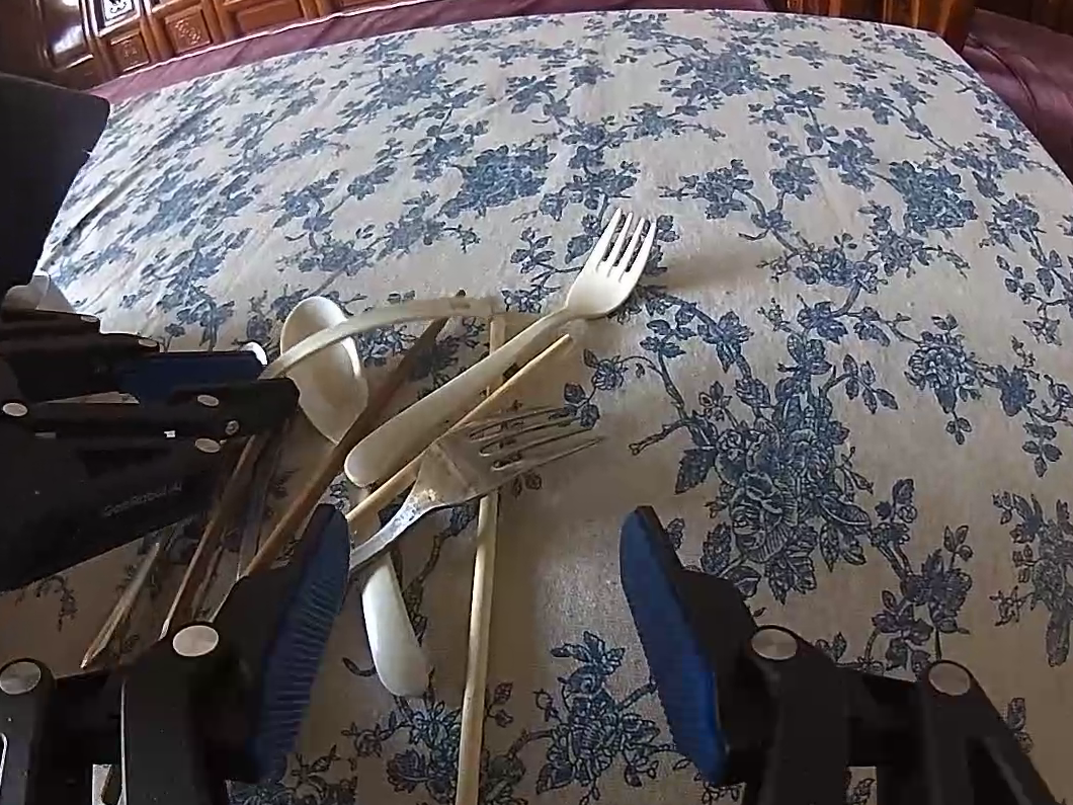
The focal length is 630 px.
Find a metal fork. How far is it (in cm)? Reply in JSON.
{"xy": [468, 463], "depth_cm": 18.8}
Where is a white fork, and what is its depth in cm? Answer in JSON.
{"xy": [614, 266], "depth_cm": 24.7}
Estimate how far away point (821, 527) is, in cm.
16.5
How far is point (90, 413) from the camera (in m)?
0.139
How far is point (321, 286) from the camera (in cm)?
28.9
